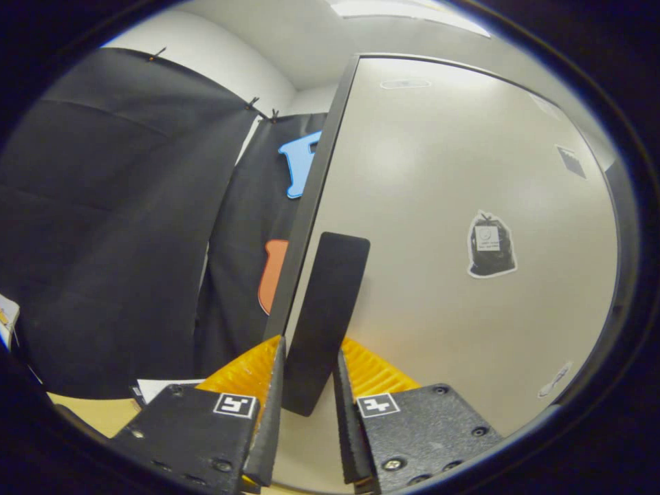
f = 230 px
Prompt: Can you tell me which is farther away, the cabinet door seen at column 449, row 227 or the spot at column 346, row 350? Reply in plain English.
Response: Comparing how far the cabinet door seen at column 449, row 227 and the spot at column 346, row 350 are from the camera, the farther is the cabinet door seen at column 449, row 227.

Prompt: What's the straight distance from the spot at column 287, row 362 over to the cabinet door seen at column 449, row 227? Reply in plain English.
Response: The segment joining the spot at column 287, row 362 and the cabinet door seen at column 449, row 227 has a length of 149 mm.

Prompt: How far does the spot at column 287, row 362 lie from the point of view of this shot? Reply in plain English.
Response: In this image, the depth of the spot at column 287, row 362 is roughly 120 mm.

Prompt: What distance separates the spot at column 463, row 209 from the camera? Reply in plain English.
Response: In this image, the depth of the spot at column 463, row 209 is roughly 137 mm.

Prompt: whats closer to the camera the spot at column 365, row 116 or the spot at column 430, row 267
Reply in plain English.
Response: Comparing how far the spot at column 365, row 116 and the spot at column 430, row 267 are from the camera, the nearer is the spot at column 430, row 267.

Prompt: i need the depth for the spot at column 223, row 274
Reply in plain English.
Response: The spot at column 223, row 274 has a depth from the camera of 755 mm.

